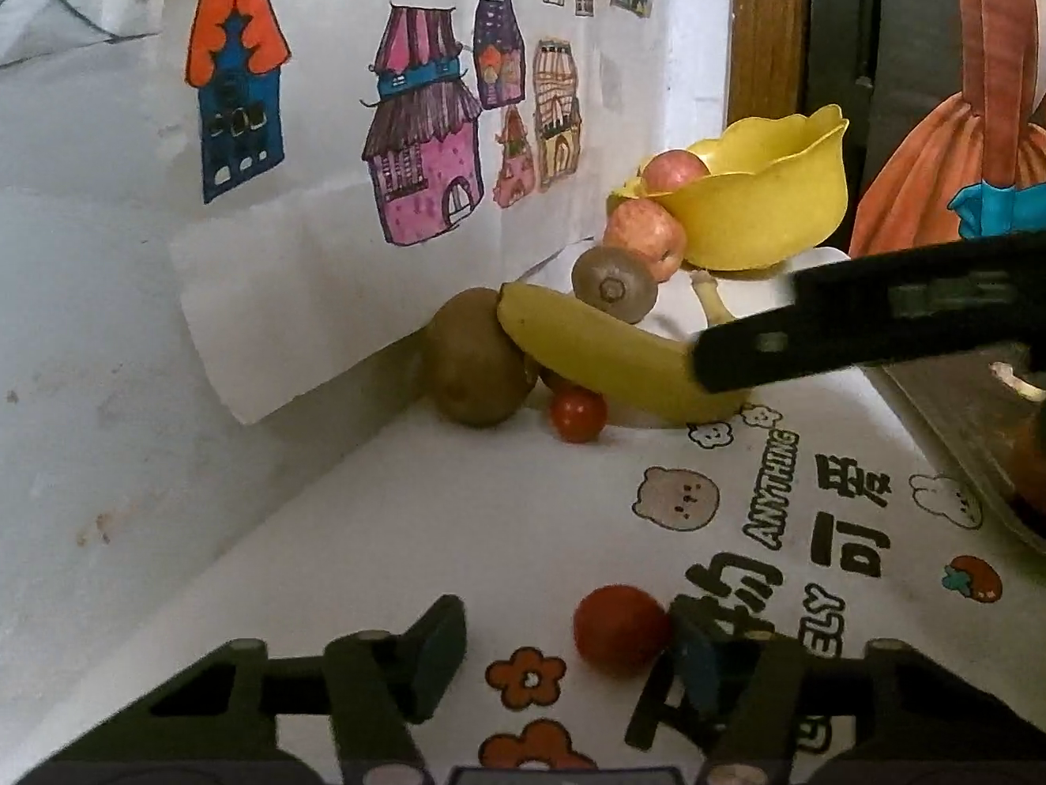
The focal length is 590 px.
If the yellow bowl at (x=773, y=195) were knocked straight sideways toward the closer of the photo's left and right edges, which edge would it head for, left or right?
right

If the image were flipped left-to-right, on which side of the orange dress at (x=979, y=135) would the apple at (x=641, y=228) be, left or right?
right

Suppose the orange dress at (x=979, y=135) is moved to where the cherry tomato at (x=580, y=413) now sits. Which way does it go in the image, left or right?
left

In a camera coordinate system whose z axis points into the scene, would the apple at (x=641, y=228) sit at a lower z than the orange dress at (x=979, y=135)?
yes

